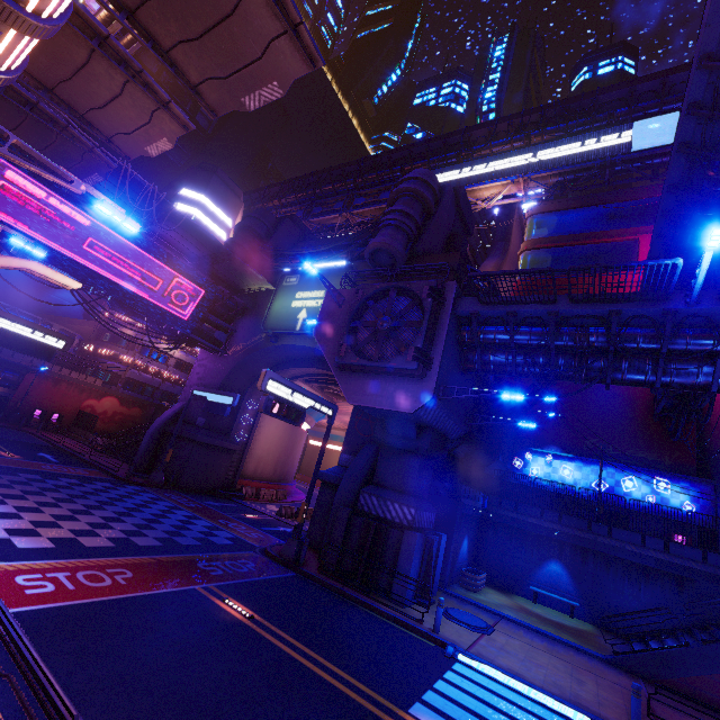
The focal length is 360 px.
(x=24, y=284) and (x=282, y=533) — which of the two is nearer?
(x=282, y=533)

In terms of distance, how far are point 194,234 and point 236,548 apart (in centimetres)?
1853

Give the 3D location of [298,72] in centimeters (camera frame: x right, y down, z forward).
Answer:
(-143, -671, 841)

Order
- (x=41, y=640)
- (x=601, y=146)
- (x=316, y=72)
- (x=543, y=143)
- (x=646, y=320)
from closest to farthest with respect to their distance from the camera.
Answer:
(x=41, y=640) < (x=646, y=320) < (x=601, y=146) < (x=543, y=143) < (x=316, y=72)

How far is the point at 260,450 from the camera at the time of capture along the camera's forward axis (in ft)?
113

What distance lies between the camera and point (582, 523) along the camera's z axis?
842 inches

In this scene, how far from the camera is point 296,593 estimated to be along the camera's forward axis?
1293 centimetres

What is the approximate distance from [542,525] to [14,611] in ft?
79.1

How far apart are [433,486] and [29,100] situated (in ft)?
77.2

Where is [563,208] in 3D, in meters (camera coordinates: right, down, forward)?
(21.52, -16.04, 38.16)

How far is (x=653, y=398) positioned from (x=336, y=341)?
26.1 meters

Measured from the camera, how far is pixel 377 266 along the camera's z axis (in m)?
23.4

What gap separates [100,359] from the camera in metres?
43.9

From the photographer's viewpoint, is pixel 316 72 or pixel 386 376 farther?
pixel 316 72

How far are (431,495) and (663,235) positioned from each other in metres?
17.2

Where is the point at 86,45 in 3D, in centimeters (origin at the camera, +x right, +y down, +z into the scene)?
(-703, -807, 923)

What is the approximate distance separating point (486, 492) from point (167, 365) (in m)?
43.1

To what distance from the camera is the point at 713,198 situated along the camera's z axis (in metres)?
13.8

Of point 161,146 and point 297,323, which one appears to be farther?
point 297,323

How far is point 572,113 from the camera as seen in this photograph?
129ft

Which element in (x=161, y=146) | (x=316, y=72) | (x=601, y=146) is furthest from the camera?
(x=316, y=72)

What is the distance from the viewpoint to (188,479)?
1069 inches

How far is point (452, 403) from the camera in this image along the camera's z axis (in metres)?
16.7
